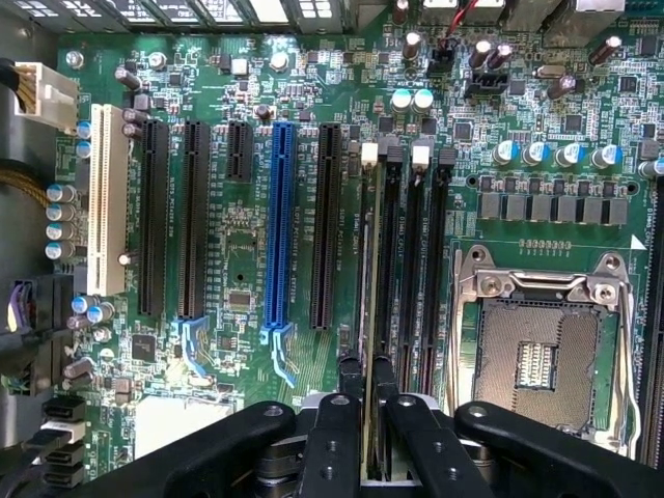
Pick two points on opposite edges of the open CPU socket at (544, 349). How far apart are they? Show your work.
True size ≈ 7.6 cm
Edges: (449, 343), (632, 355)
Apparent size = sqrt((632 - 449)^2 + (355 - 343)^2) = 183 px
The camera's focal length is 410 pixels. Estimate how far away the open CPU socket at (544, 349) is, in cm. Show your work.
Depth = focal length * true size / apparent size = 410 * 7.6 / 183 = 17.0 cm
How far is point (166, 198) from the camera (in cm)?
19.2
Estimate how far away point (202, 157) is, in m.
0.184
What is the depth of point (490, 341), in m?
0.178
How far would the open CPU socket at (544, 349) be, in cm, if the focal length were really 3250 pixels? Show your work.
Depth = focal length * true size / apparent size = 3250 * 7.6 / 183 = 135.0 cm
